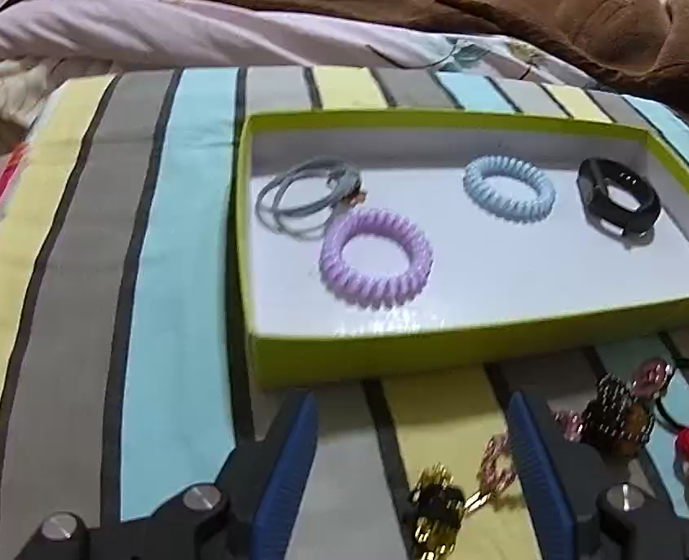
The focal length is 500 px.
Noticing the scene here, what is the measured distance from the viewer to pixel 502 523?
0.156m

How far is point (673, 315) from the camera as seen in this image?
0.673 ft

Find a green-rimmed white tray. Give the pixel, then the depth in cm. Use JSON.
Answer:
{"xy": [500, 344], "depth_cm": 18.9}

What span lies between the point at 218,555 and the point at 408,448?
0.118 meters

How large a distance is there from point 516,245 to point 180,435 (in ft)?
0.609

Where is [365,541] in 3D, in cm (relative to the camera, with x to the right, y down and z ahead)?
(0.5, 8.7, 15.1)

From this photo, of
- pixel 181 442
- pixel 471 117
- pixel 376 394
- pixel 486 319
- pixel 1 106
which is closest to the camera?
pixel 181 442

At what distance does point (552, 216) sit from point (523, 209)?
0.074 feet

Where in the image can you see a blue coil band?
[510,189]

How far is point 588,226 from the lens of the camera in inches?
10.57

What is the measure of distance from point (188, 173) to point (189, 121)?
0.056 m

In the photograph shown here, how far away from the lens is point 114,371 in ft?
0.610

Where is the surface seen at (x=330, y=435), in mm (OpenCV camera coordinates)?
(-6, 57, 178)

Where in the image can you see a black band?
(618, 201)

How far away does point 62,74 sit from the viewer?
509 millimetres

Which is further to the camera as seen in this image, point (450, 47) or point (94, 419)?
point (450, 47)

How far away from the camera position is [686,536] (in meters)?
0.057

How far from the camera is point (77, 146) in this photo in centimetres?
28.3

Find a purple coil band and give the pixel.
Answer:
[377,260]

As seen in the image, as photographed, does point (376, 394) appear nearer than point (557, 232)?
Yes

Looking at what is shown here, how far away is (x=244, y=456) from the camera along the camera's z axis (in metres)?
0.094

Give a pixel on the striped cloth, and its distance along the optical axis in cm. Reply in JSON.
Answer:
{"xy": [157, 299], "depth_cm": 21.2}
